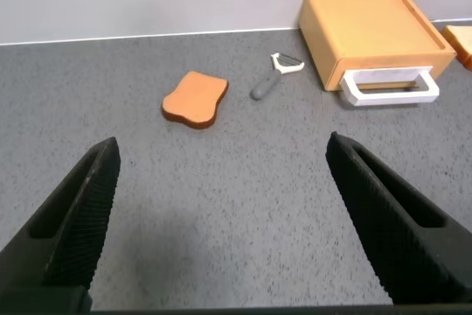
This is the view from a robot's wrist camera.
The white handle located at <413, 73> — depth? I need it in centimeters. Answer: 48.3 centimeters
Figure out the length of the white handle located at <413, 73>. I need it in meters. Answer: 0.153 meters
